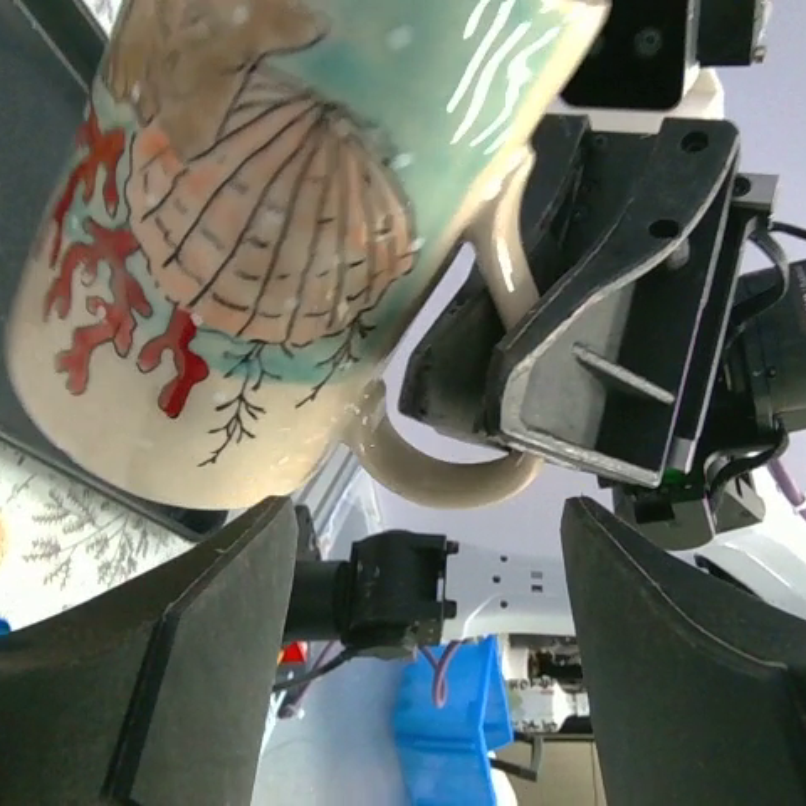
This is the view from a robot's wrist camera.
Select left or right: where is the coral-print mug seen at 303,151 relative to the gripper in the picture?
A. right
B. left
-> B
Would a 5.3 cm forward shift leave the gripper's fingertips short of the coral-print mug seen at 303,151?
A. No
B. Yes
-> A
